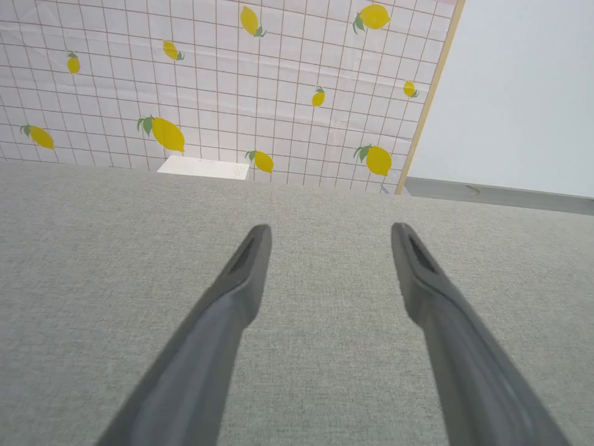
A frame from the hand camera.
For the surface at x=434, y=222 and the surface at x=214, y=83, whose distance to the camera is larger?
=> The surface at x=214, y=83
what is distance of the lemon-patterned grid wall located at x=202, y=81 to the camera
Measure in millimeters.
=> 748 millimeters
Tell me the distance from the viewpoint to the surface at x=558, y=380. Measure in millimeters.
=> 187 millimeters
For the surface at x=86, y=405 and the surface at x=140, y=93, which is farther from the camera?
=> The surface at x=140, y=93
